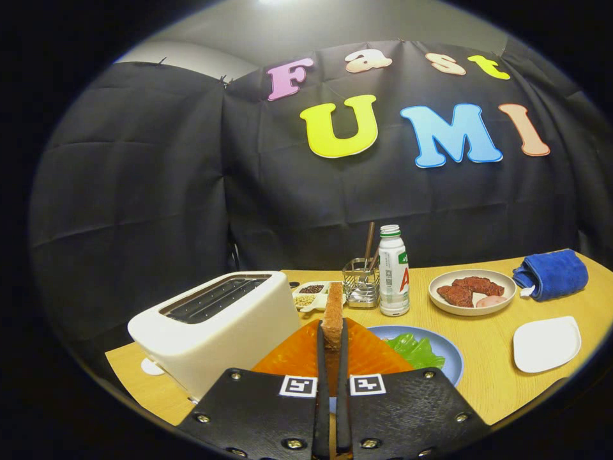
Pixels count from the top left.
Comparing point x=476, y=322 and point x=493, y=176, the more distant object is point x=493, y=176.
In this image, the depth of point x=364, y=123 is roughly 640mm.
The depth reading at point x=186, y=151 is 726mm.
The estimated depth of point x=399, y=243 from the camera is 347mm.
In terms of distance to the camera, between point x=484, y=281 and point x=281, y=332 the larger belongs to point x=484, y=281.
